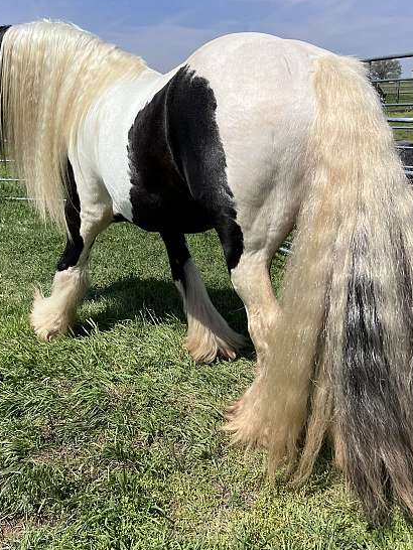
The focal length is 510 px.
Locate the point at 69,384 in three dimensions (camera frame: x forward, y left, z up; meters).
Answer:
(2.77, 0.75, -0.60)

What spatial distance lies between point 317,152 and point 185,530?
1.48 metres

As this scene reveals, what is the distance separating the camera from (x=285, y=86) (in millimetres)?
1871

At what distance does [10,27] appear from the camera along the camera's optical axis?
3.09 metres

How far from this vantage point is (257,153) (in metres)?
1.90

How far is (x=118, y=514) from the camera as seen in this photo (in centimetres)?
197

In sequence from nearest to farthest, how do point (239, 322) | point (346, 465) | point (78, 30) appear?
point (346, 465) → point (78, 30) → point (239, 322)

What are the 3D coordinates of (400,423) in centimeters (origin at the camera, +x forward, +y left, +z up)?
(181, -68, -52)

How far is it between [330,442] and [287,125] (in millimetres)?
1337

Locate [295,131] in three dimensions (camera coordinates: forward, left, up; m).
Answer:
(1.86, -0.32, 0.52)

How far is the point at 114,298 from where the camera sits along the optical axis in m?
4.02

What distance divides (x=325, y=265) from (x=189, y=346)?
4.82 ft

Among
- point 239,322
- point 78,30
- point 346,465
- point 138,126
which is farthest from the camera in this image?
point 239,322

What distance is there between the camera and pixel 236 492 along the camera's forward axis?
2.09 meters

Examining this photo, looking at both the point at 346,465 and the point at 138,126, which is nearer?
the point at 346,465

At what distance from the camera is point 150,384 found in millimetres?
2765

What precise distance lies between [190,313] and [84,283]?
2.40ft

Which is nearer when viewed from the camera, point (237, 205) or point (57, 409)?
point (237, 205)

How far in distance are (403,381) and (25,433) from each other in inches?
65.9

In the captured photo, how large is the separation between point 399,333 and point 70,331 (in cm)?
225

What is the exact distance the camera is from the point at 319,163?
6.07 feet

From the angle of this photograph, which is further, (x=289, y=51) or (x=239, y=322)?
(x=239, y=322)

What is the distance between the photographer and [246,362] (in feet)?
10.1
